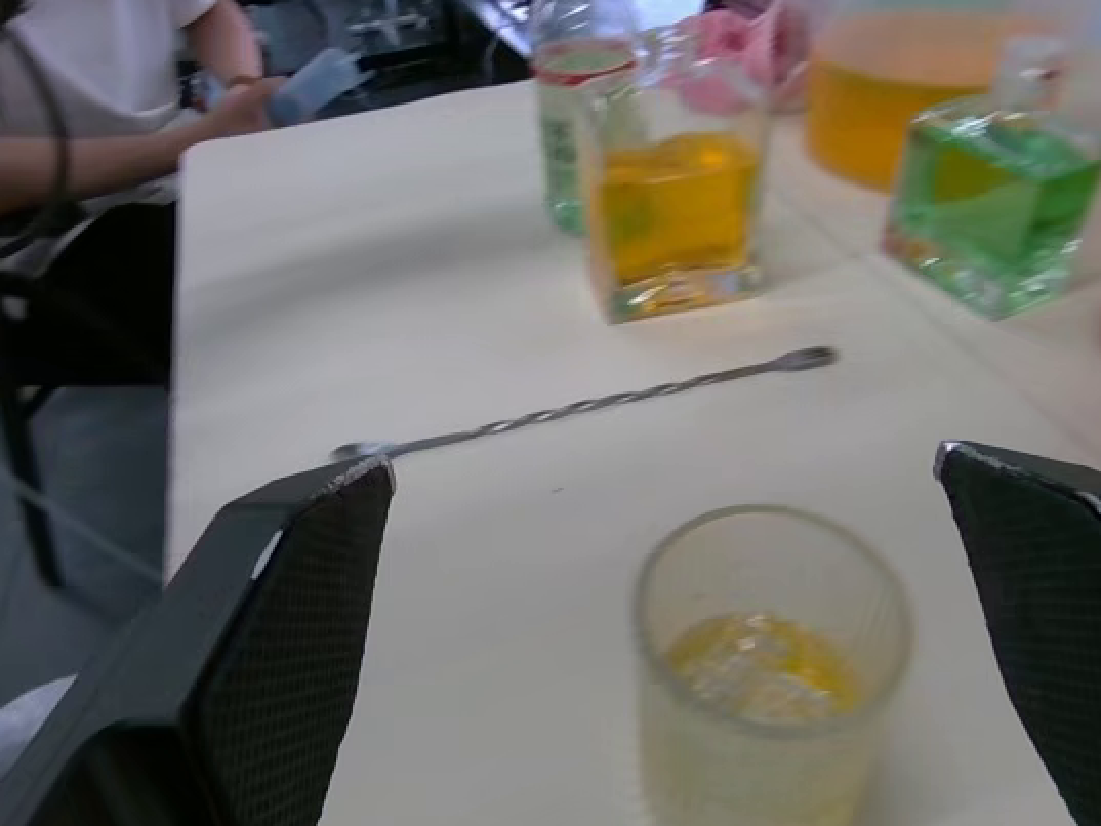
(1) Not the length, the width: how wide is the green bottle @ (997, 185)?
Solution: 98 millimetres
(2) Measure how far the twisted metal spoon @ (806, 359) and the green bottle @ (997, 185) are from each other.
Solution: 133 millimetres
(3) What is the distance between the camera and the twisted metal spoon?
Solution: 414 millimetres
